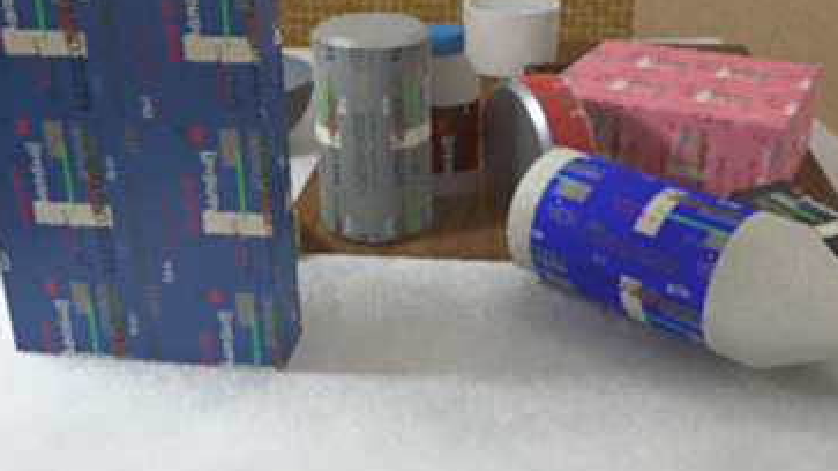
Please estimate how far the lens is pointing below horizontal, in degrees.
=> 27
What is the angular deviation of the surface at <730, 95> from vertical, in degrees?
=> 90
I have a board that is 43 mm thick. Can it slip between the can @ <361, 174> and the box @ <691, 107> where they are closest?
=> Yes.
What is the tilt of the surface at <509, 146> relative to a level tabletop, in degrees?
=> 90
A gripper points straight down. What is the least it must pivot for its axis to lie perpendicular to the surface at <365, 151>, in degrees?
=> 90
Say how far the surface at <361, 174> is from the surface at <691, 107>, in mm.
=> 211
